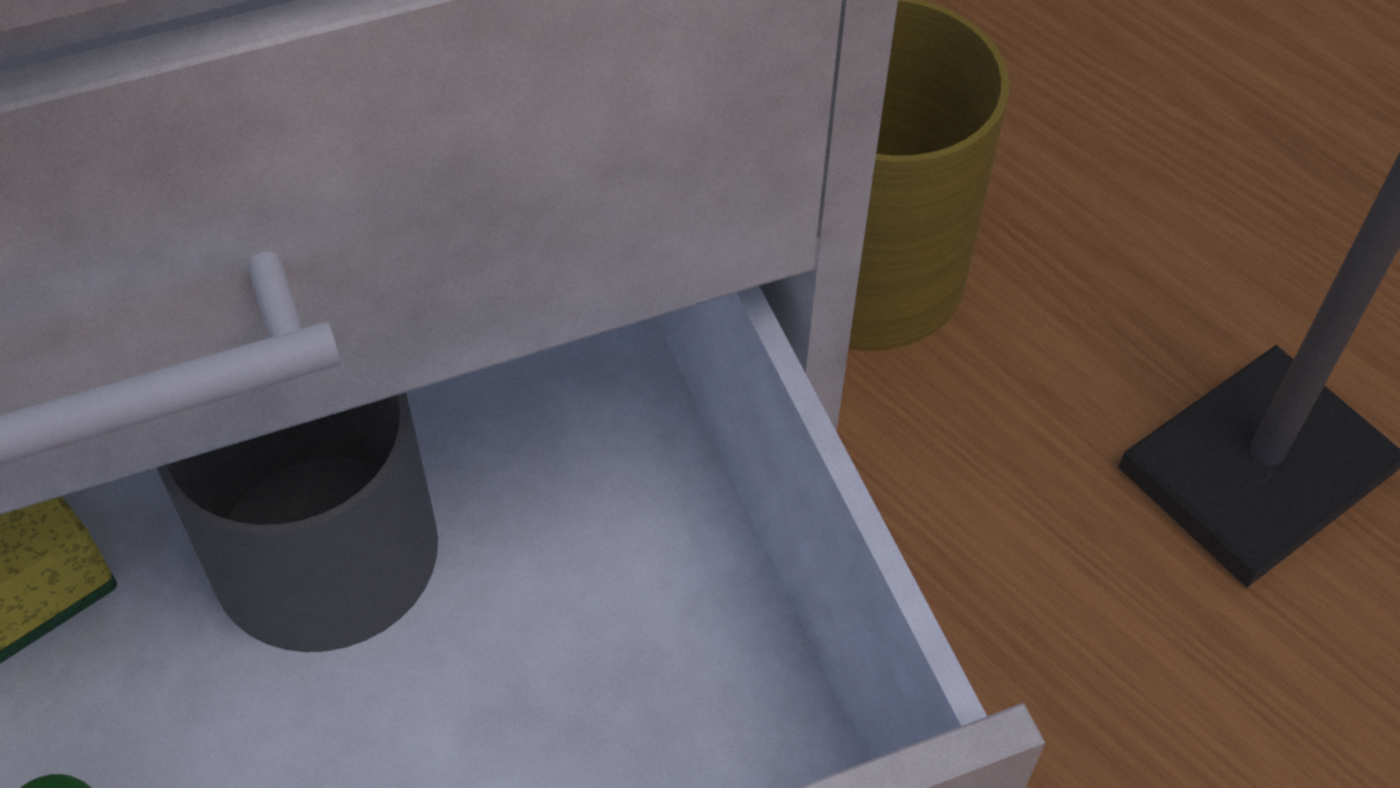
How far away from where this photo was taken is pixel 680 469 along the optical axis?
0.633 meters

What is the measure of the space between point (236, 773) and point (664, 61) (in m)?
0.299

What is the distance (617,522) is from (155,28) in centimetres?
23.5

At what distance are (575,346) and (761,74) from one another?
26.2 centimetres

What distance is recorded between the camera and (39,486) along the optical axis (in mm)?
440

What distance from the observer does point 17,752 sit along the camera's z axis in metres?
0.563

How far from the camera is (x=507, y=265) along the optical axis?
0.441 m

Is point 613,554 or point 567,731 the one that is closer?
point 567,731

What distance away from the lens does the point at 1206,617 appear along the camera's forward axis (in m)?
0.619

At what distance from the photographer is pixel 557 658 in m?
0.586

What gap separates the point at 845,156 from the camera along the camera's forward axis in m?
0.477

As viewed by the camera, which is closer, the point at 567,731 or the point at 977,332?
the point at 567,731

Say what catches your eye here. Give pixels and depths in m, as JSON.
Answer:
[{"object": "mug", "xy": [327, 555], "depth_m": 0.538}]

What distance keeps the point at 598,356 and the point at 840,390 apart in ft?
0.409

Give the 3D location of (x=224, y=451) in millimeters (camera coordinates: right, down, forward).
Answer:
(-170, 21, 593)

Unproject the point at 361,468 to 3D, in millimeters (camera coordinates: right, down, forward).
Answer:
(-127, 28, 626)

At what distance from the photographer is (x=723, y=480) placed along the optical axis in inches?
24.81
